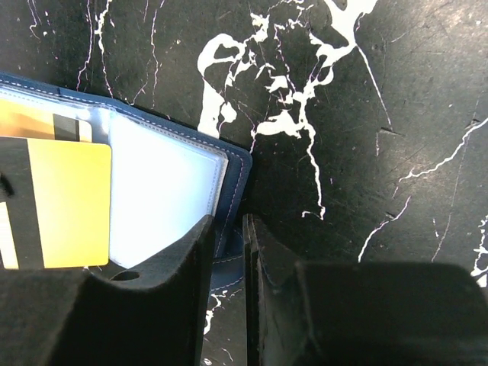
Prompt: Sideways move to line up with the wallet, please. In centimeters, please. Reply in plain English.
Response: Maybe 2.5 centimetres to the left.

